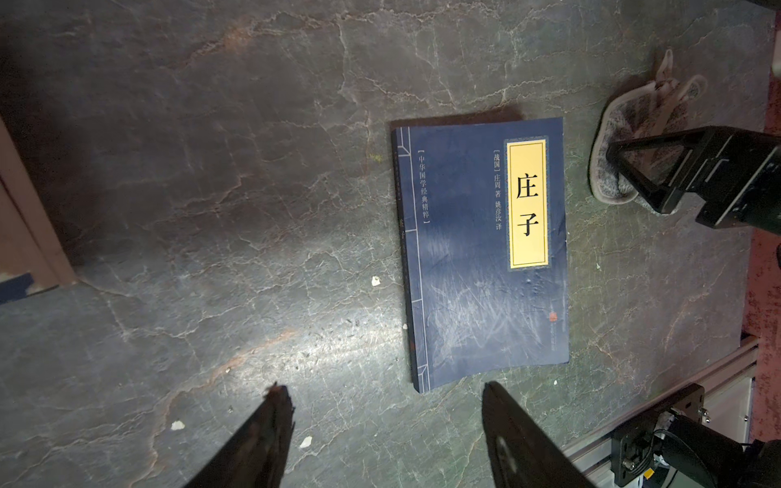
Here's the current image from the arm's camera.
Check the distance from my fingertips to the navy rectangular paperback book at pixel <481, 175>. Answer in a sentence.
The Euclidean distance from the gripper fingertips to the navy rectangular paperback book at pixel <481, 175> is 168mm.
